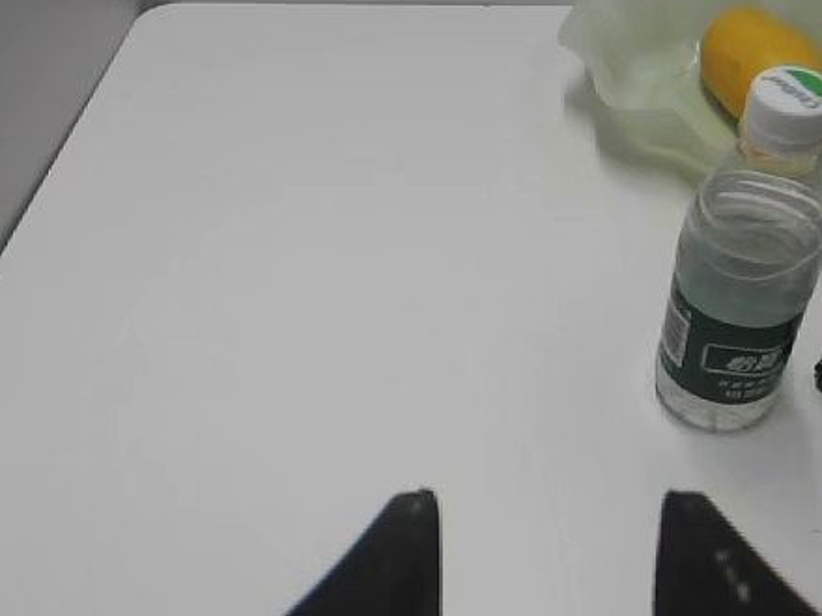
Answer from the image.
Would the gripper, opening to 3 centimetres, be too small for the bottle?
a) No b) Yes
b
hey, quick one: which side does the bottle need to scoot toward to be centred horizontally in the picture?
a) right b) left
b
